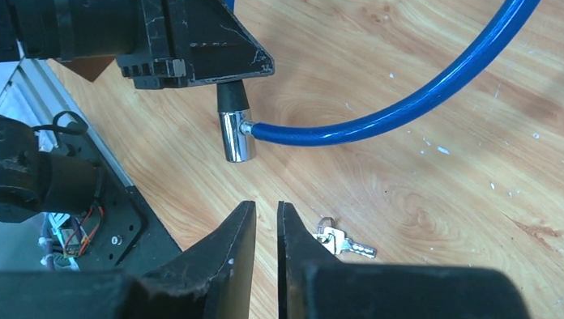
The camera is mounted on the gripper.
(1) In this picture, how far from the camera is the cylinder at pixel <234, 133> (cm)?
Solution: Depth: 26.0 centimeters.
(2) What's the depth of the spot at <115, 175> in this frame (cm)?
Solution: That's 38.7 centimeters.
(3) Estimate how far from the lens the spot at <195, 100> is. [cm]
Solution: About 35.9 centimeters from the camera.
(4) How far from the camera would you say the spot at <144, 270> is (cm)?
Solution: Maybe 34.3 centimeters.
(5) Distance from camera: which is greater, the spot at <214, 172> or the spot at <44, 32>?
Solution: It would be the spot at <214, 172>.
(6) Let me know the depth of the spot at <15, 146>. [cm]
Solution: That's 29.9 centimeters.
